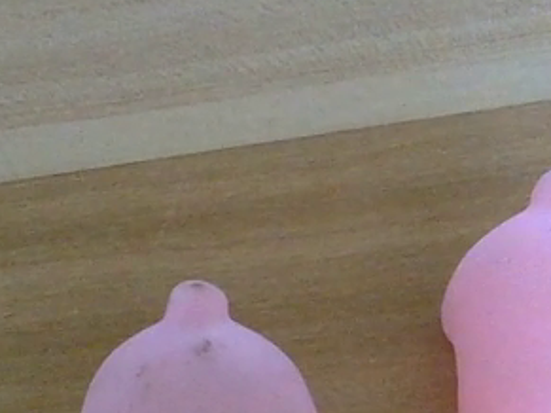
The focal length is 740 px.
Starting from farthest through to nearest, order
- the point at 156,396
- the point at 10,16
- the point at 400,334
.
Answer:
1. the point at 10,16
2. the point at 400,334
3. the point at 156,396

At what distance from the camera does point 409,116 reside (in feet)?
0.416

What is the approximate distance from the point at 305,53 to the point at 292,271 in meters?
0.041

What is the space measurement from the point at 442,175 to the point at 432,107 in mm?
13

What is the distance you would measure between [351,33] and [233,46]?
0.070 ft

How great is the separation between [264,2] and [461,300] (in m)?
0.067

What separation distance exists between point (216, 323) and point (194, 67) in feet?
0.190

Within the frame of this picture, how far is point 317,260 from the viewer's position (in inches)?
4.49

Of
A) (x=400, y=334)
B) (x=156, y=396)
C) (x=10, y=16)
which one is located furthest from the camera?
(x=10, y=16)

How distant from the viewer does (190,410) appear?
0.249ft

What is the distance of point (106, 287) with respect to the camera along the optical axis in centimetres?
10.9

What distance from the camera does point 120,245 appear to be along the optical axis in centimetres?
11.2

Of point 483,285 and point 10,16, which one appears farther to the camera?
point 10,16

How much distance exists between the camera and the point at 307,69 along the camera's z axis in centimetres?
12.9

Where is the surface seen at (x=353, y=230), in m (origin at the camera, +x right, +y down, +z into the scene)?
(0.012, 0.004, 0.117)

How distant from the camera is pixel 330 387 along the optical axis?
0.106 meters

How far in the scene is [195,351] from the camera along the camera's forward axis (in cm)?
8.0

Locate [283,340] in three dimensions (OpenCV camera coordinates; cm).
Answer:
(0.1, 1.9, 10.8)

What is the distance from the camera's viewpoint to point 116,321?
0.107m

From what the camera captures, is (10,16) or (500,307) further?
(10,16)

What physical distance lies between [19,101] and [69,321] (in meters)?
0.040

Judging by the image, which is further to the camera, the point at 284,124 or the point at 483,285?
the point at 284,124

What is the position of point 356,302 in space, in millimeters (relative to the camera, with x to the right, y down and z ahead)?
(12, 14, 111)
